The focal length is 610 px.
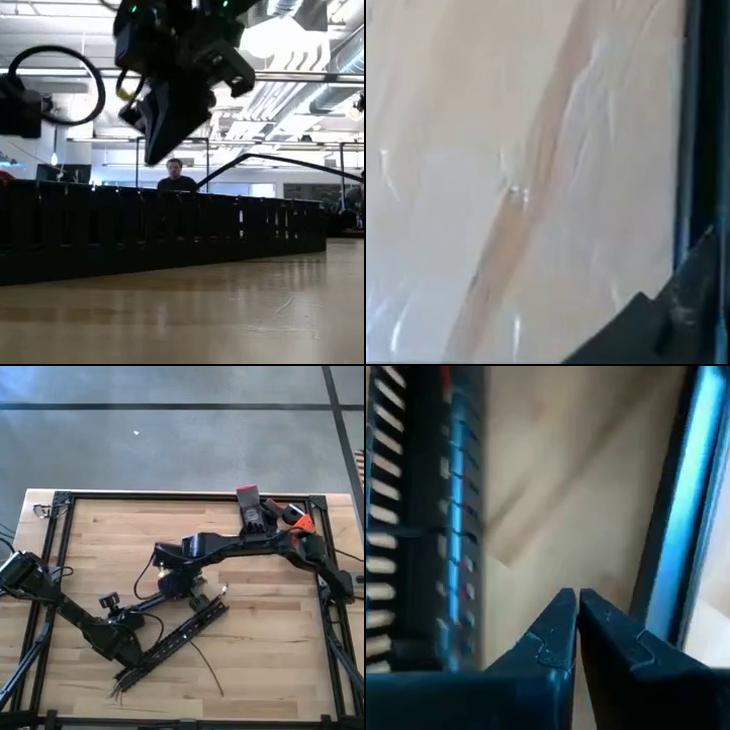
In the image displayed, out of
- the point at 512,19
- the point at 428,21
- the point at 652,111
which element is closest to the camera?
the point at 652,111

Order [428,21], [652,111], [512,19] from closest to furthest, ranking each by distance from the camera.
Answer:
[652,111], [512,19], [428,21]

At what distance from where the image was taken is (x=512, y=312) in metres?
0.15

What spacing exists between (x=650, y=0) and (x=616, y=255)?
5.4 centimetres

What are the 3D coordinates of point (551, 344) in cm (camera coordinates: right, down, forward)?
(0.2, 3.6, 14.1)

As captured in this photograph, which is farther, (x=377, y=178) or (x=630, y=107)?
(x=377, y=178)

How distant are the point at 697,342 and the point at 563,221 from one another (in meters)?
0.08

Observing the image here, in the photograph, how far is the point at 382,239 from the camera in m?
0.18

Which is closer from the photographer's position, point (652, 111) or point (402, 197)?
point (652, 111)

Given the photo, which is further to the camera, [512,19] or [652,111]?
[512,19]

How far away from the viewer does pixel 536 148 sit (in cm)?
14.4

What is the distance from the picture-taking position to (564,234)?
5.45 inches

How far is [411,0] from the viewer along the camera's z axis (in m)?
0.17

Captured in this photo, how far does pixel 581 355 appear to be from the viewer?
63mm

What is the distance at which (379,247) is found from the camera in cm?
18.3

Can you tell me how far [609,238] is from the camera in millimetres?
130

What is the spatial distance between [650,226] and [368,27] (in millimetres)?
110

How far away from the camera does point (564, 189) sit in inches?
5.44

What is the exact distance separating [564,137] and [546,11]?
3.0 cm

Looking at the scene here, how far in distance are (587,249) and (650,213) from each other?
0.060 feet

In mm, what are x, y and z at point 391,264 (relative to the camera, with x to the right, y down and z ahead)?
(-41, 22, 179)

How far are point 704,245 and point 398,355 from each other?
11.4 centimetres

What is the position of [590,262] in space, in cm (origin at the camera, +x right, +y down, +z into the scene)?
(1.0, 1.7, 13.4)
